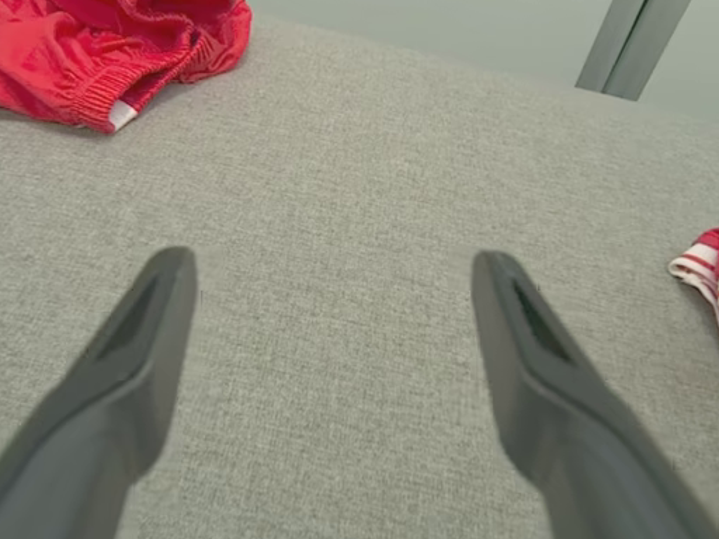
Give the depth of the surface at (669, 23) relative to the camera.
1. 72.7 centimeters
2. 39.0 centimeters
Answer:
1
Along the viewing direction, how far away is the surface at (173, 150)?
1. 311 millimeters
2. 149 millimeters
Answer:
1
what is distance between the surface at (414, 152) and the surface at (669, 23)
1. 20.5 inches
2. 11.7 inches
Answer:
1
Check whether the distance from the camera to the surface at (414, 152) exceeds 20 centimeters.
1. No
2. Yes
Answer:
2
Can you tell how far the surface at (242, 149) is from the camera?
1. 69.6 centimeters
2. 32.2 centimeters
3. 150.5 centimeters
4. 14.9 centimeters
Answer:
2
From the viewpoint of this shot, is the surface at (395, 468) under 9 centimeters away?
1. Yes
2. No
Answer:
2
